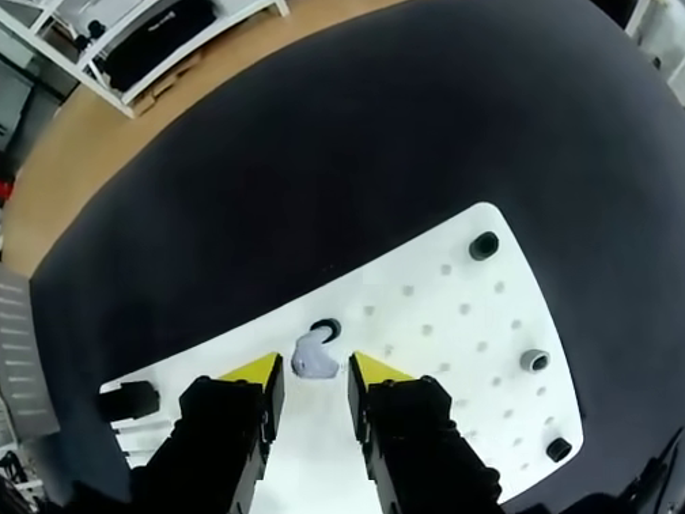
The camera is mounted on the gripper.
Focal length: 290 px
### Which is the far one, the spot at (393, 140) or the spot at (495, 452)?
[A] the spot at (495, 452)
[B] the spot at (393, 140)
[B]

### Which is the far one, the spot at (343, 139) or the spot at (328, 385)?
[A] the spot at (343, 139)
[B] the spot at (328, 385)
[A]

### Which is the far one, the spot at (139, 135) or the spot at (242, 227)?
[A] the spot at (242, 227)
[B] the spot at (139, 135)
[B]

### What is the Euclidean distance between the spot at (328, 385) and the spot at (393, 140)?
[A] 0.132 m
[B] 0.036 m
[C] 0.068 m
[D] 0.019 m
[A]

